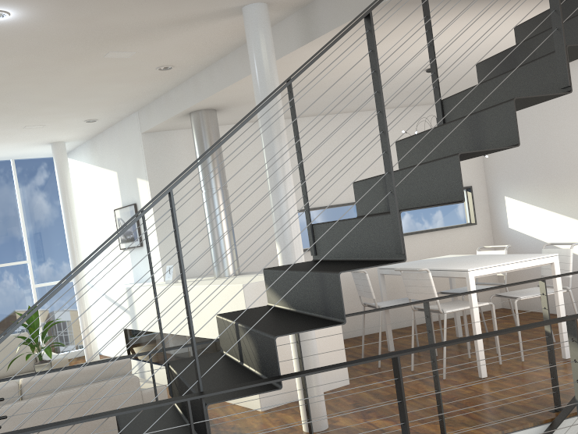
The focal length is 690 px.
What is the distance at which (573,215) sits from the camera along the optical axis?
20.2 ft

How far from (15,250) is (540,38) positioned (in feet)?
21.6

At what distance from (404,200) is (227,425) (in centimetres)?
216

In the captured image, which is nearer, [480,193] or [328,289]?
[328,289]

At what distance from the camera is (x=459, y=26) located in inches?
167

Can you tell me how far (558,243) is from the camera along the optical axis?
5.19 m

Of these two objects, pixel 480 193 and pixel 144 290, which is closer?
pixel 144 290

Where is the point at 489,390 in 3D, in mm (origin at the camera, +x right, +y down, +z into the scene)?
(1229, 1064, 4200)

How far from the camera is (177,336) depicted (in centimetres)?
546

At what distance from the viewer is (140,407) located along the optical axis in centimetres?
196

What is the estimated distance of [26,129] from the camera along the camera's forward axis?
636 cm

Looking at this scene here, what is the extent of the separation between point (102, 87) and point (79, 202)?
10.0ft

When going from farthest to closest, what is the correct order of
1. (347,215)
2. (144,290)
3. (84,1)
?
1. (347,215)
2. (144,290)
3. (84,1)

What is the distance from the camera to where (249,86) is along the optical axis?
16.4 feet

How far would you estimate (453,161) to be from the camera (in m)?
2.42

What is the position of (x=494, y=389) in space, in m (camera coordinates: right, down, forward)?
(1.27, 1.06, 4.22)

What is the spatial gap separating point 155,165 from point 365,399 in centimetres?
305

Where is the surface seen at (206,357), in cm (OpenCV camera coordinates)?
(-36, 60, 293)

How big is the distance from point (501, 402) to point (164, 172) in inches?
145

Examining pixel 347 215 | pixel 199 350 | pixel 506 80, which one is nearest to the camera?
pixel 506 80

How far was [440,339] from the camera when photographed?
19.8 ft

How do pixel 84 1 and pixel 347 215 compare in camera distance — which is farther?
pixel 347 215

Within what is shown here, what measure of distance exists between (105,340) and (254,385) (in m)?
6.20
